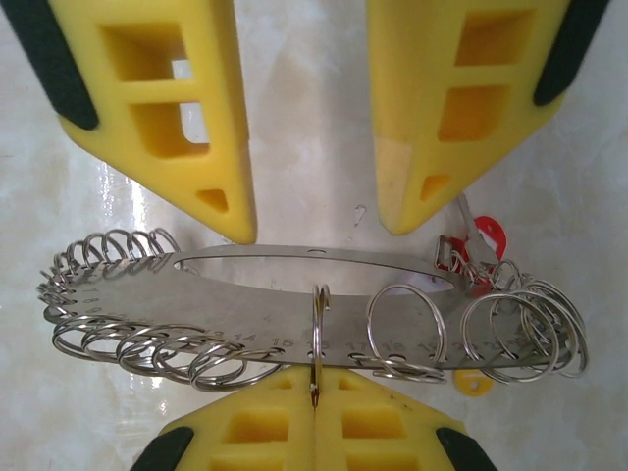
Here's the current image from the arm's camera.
the red key located at (487, 238) depth value: 20.8cm.
d(the red key located at (487, 238), pixel (249, 432)): 17.5cm.
nearer of pixel (320, 360) and pixel (604, 323): Pixel (320, 360).
dist pixel (58, 215) to pixel (91, 448): 12.1cm.
viewer distance to pixel (249, 432): 7.3cm.
which farther pixel (26, 403) or pixel (307, 352): Pixel (26, 403).
